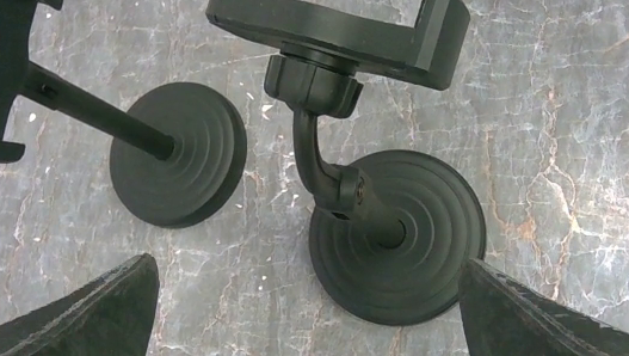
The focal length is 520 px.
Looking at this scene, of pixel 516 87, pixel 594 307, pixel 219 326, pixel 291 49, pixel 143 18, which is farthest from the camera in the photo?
pixel 143 18

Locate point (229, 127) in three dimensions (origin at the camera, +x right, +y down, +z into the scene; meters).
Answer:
(-0.062, -0.037, 0.379)

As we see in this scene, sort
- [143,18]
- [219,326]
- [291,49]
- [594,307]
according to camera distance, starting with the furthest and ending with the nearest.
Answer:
[143,18]
[219,326]
[594,307]
[291,49]

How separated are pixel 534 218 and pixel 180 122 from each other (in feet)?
0.833

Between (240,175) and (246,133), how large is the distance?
0.107ft

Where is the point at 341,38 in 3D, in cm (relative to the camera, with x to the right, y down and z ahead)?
(0.7, -3.7, 14.0)

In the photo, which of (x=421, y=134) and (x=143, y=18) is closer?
(x=421, y=134)

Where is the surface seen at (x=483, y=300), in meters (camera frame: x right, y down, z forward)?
(0.041, 0.030, 0.125)

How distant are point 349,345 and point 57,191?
10.85 inches

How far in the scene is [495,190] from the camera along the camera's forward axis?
1.061 feet

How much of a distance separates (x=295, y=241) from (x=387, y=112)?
10.9cm

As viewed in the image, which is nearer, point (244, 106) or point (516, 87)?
point (516, 87)

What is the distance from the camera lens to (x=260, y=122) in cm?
38.7

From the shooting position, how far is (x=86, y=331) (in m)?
0.101

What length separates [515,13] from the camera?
347mm

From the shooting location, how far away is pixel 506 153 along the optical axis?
1.072 ft

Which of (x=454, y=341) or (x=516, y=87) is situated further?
(x=516, y=87)

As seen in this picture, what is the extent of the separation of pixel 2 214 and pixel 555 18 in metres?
0.458

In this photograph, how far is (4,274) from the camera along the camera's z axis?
0.428 meters

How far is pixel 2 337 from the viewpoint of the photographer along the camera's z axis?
0.089m

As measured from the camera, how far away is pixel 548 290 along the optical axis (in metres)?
0.300

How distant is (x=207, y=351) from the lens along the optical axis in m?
0.356
